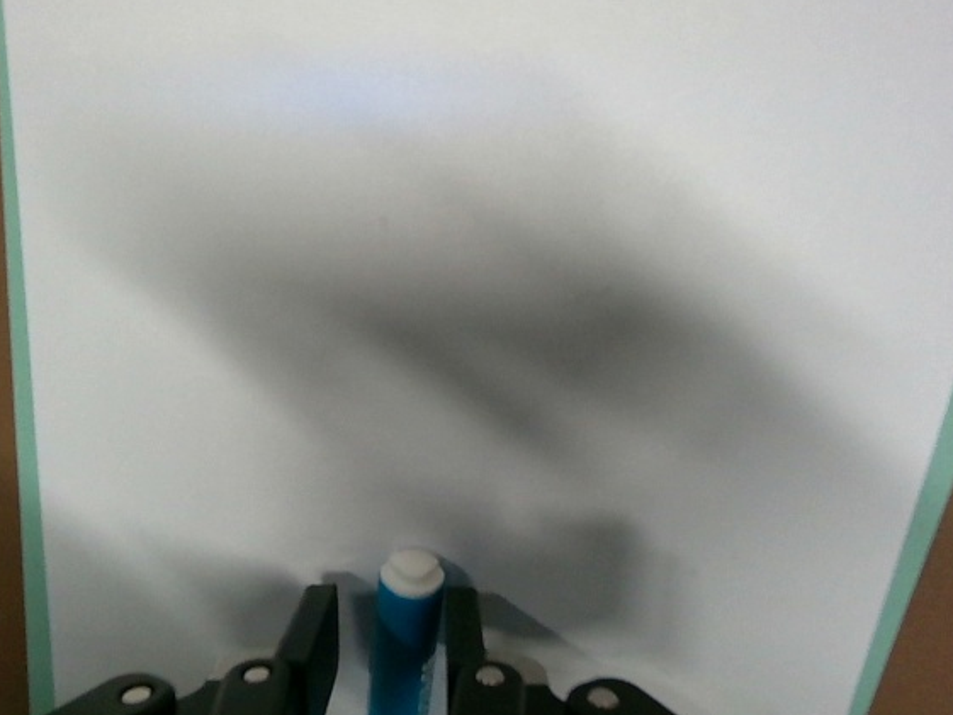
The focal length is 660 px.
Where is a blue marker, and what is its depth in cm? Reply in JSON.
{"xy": [410, 578], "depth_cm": 15.2}
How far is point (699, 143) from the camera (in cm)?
13.1
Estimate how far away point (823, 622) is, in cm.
15.4
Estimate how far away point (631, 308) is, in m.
0.141
